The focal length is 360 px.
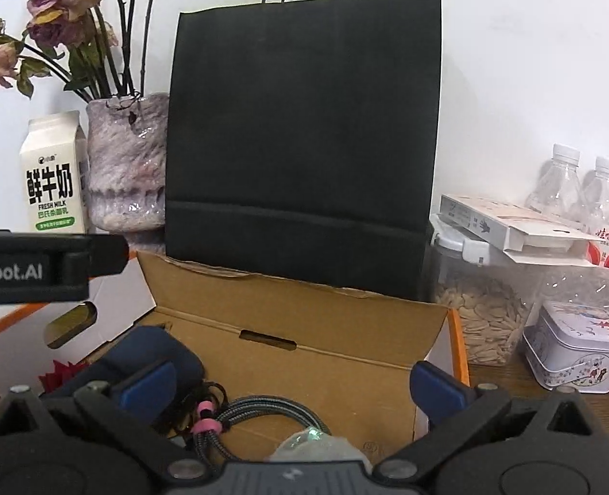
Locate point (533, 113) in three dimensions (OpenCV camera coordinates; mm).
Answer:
(256, -155, 323)

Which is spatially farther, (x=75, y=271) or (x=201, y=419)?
(x=201, y=419)

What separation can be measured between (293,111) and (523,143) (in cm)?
25.9

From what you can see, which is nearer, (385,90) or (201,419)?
(201,419)

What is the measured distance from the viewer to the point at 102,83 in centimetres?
31.2

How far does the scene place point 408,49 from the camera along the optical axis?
238mm

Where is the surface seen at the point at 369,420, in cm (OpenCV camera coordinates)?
(5.0, 13.0, 24.6)

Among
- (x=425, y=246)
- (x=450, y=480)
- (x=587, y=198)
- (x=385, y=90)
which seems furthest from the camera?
(x=587, y=198)

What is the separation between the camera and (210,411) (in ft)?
0.71

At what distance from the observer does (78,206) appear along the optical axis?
344 mm

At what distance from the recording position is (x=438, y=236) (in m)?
0.29

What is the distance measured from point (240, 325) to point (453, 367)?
0.691 ft

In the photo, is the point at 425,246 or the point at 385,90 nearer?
the point at 385,90

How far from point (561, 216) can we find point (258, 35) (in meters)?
0.35

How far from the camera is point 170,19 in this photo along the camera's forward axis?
390mm

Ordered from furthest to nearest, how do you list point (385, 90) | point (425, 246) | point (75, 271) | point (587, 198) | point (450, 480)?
1. point (587, 198)
2. point (425, 246)
3. point (385, 90)
4. point (75, 271)
5. point (450, 480)

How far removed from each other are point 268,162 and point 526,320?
285mm

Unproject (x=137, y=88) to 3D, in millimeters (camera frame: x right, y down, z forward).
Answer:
(-190, -188, 355)

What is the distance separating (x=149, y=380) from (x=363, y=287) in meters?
0.23

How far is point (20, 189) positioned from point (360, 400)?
0.73 meters

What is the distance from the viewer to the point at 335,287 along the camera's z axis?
0.992ft

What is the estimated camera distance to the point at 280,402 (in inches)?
9.50

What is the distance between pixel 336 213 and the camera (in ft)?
0.98
